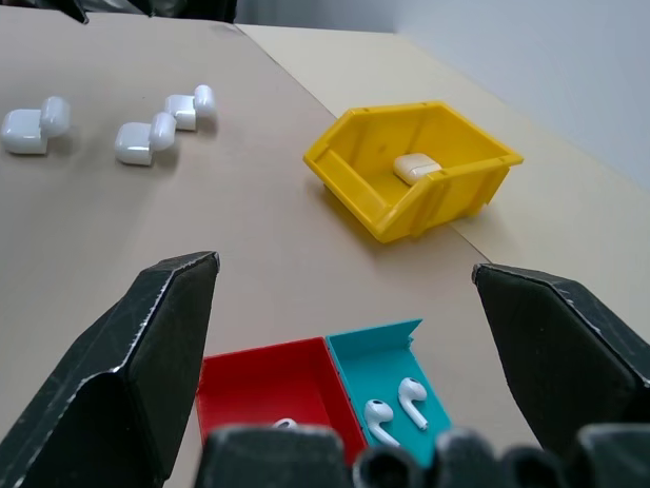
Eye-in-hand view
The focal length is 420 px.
I'd like the distance from the camera to the point at (426, 118). Measure in metres. Just the number.
0.449

What is the depth value of the point at (408, 394)? Measure in metres. Just the number.
0.248

Quick one: depth of the point at (379, 176)? Measure in metres. Just the number.
0.446

Camera distance of the point at (330, 287)? Measure in metres. Just the number.
0.314

Which is closer: the point at (349, 162), the point at (151, 209)?
point at (151, 209)

Find the depth of the point at (33, 142). Measure in metres. Just the number.
0.337

